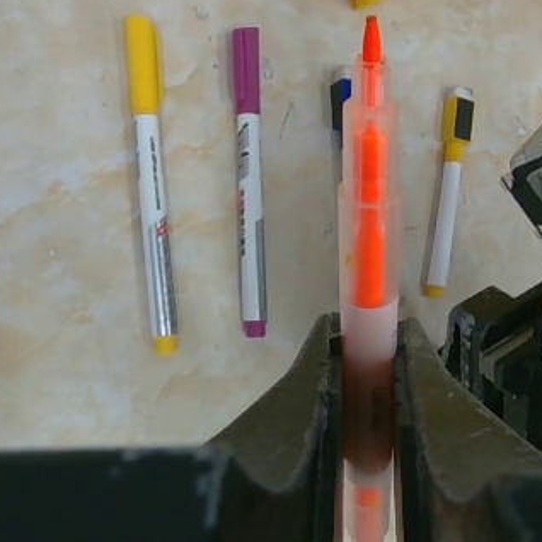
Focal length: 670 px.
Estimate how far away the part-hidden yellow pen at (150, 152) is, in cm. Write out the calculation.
True size ≈ 14.1 cm
Edges: (141, 15), (164, 353)
Size in the image = √((164 - 141)² + (353 - 15)²) = 339 px
Distance from the camera = focal length · true size / size in the image = 670 · 14.1 / 339 = 27.9 cm
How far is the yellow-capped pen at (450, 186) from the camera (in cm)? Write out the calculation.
True size ≈ 11.2 cm
Edges: (438, 296), (461, 88)
Size in the image = √((461 - 438)² + (296 - 88)²) = 209 px
Distance from the camera = focal length · true size / size in the image = 670 · 11.2 / 209 = 35.9 cm
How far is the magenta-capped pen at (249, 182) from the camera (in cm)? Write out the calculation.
True size ≈ 13.7 cm
Edges: (244, 27), (254, 336)
Size in the image = √((254 - 244)² + (336 - 27)²) = 309 px
Distance from the camera = focal length · true size / size in the image = 670 · 13.7 / 309 = 29.7 cm
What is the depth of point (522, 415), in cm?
21.8
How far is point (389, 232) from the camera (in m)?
0.102
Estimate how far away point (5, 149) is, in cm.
25.7
